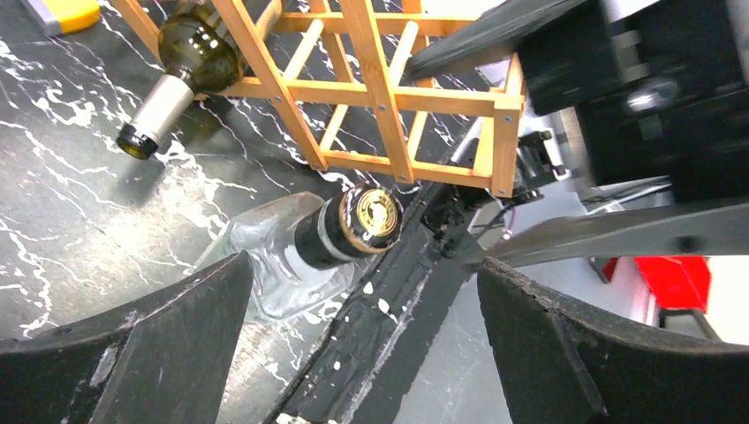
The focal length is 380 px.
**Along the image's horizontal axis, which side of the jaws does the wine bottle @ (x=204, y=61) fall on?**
left

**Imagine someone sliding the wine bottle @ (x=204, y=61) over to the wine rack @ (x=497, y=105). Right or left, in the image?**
right

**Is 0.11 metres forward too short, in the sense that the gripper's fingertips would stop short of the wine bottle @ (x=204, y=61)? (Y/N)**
Y.

